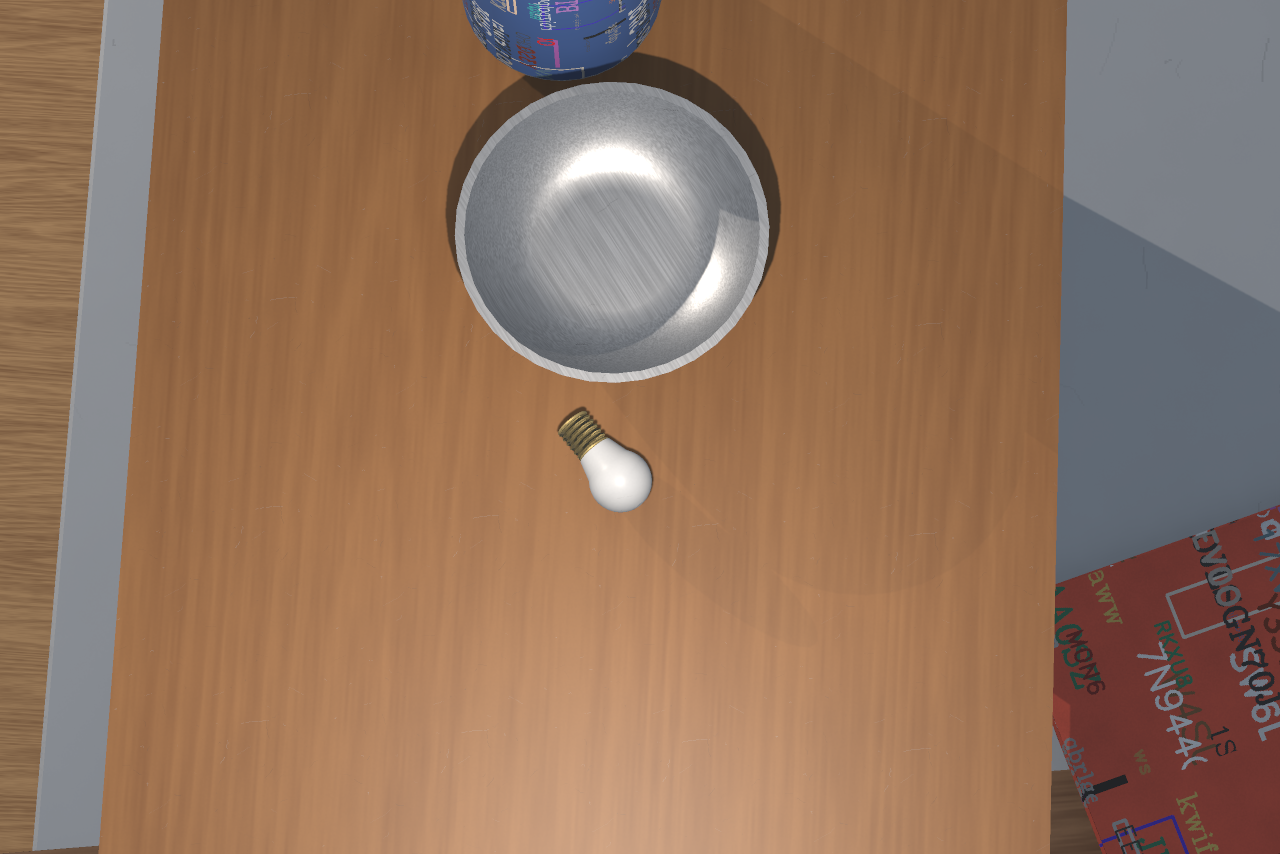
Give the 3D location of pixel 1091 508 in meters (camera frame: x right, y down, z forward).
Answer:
(0.187, 0.034, 1.779)

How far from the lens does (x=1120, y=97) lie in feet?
5.984

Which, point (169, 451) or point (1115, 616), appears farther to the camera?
point (1115, 616)

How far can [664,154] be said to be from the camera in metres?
1.388

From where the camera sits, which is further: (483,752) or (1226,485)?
(1226,485)

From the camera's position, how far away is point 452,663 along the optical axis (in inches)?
53.41

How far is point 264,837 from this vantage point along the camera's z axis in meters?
1.343

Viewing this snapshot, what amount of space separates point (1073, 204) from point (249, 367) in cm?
53.5

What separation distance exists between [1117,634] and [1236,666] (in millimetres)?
50

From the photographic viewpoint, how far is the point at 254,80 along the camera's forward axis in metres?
1.406

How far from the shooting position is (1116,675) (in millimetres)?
1750

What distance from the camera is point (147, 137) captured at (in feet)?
5.982

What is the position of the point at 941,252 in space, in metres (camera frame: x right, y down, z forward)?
(0.098, -0.057, 1.389)

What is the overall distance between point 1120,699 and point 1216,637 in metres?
0.047

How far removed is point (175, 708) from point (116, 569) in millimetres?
429

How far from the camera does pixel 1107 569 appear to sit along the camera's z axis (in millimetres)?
1761

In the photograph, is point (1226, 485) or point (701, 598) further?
point (1226, 485)
